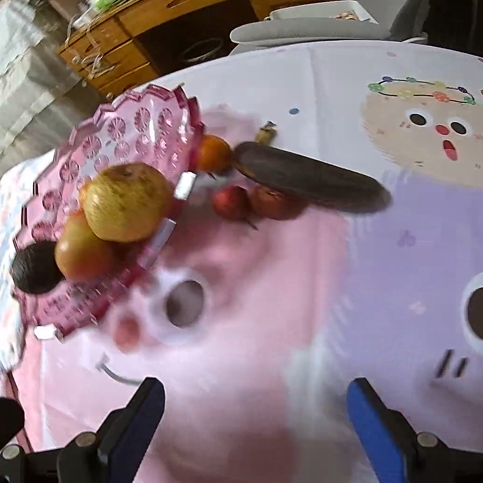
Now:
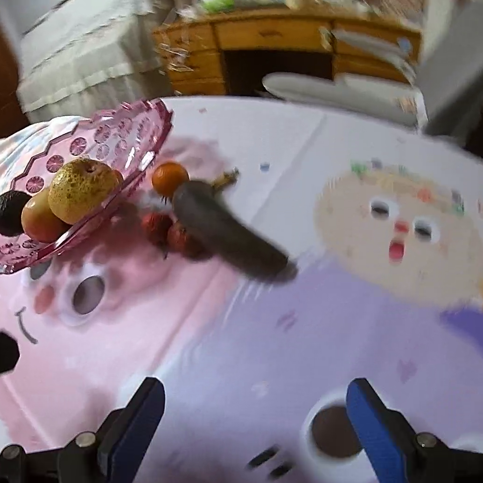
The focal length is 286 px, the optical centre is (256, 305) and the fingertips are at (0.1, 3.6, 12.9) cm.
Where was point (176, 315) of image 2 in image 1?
[304, 277]
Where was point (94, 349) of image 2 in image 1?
[227, 354]
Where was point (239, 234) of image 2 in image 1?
[337, 175]
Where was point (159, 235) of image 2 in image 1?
[241, 209]
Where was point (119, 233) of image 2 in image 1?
[184, 229]
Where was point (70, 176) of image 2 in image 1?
[112, 187]
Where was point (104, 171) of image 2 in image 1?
[146, 168]
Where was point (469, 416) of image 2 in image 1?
out of view
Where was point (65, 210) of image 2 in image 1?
[122, 226]
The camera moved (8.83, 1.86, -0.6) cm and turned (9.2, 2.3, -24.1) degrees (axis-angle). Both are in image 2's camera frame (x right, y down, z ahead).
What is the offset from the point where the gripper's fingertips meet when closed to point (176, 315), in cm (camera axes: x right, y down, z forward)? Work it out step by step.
In image 1: (304, 277)
Lens distortion: small
Without the rotation = (304, 277) rotated by (-9.2, -2.3, 24.1) degrees = (290, 341)
Disparity in x = 290 - 176 = 114 px
Pixels from centre = 290 - 256 = 34 px
Depth = (focal length * move right - pixels from centre * move ahead) / disparity = (286 * 8.83 - 34 * (-0.6)) / 114 = (2525.38 - (-20.4)) / 114 = 2545.78 / 114 = 22.3 cm
Right of the camera = (x - centre x) * depth / focal length = (176 - 256) * 22.3 / 286 = -6.2 cm
Down from the camera = (y - centre y) * depth / focal length = (315 - 305) * 22.3 / 286 = 0.8 cm
From the fingertips = (right, down, depth) - fingertips = (-6.2, 0.8, 22.3) - (0.1, 3.6, 12.9) = (-6.3, -2.8, 9.4) cm
Between the fingers? no
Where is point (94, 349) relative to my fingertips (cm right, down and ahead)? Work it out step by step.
In image 1: (227, 354)
Lens distortion: too large to triangulate
Estimated depth: about 21.4 cm
Right of the camera: about -13.9 cm
Down from the camera: about 3.8 cm
From the fingertips = (right, down, depth) - fingertips = (-13.9, 3.8, 21.4) - (0.1, 3.6, 12.9) = (-14.0, 0.2, 8.5) cm
Between the fingers? no
